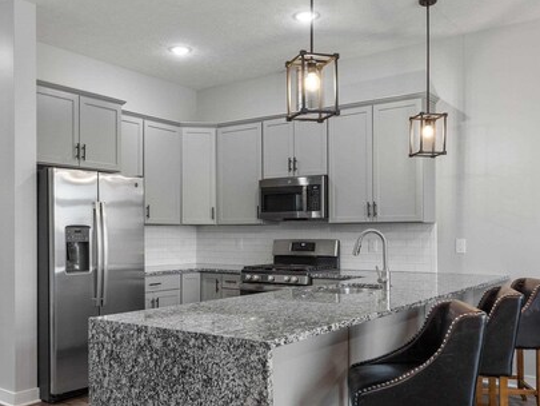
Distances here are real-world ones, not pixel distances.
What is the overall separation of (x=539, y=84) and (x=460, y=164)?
0.83 m

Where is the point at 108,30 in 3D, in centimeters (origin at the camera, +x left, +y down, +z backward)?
(134, -142, -457)

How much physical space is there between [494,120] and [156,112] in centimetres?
333

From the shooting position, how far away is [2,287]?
12.9ft

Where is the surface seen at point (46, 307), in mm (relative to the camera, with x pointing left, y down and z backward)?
(1656, 773, -3950)

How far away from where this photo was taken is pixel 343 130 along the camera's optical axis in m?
5.06

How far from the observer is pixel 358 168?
4.97 meters

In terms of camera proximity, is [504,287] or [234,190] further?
[234,190]

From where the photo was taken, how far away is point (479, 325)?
2.13 meters

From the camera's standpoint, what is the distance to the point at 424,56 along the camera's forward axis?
5.06 metres

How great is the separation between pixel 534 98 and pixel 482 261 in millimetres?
1354

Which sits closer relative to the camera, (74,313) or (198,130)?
(74,313)

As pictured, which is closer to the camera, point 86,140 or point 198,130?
point 86,140

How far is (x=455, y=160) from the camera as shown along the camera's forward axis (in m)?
4.80

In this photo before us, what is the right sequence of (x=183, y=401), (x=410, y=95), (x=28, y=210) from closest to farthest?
1. (x=183, y=401)
2. (x=28, y=210)
3. (x=410, y=95)

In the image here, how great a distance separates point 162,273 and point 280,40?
240 centimetres

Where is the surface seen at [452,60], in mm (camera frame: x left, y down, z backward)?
(-1564, -1214, -4881)

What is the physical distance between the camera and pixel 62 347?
3.95 metres

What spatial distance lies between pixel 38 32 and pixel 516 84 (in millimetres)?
3953

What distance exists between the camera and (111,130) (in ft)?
16.0

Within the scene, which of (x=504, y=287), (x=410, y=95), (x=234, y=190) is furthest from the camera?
(x=234, y=190)

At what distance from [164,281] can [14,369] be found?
1.70 metres

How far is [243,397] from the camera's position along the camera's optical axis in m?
1.75
